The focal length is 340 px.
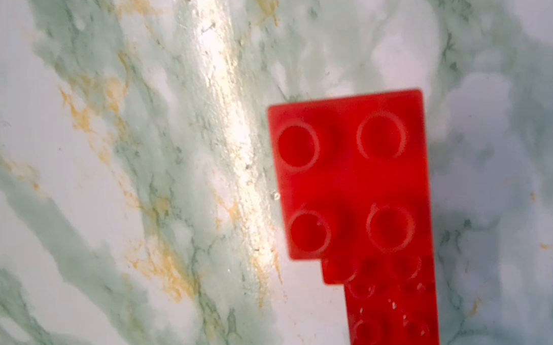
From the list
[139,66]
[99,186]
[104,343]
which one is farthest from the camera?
[104,343]

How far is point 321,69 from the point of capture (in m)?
0.14

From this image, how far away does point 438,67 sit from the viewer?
0.12 m

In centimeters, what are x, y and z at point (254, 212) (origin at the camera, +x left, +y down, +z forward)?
(0.8, 1.7, 16.6)

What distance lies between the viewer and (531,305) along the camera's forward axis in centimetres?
12.2

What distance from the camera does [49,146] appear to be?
0.20m

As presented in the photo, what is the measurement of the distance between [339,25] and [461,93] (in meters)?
0.06

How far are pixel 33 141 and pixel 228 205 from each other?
0.342ft

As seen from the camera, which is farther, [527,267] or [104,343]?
[104,343]

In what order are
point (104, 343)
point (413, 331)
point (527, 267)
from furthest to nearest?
point (104, 343)
point (527, 267)
point (413, 331)

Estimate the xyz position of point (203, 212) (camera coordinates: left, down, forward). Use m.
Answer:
(0.032, 0.018, 0.176)

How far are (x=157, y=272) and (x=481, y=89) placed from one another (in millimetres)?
174

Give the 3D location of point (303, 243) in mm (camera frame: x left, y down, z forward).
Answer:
(-6, 13, 69)

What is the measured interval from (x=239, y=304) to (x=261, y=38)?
4.63 inches

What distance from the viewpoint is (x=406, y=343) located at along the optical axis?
0.10 metres

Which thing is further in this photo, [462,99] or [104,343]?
[104,343]

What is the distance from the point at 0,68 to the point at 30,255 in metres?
0.09

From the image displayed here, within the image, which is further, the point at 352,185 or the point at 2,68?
the point at 2,68

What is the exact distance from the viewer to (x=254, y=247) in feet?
0.56

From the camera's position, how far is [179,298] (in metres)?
0.19

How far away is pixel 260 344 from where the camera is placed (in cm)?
17.9

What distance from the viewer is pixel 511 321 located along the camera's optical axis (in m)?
0.13

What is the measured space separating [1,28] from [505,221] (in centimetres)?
24.2
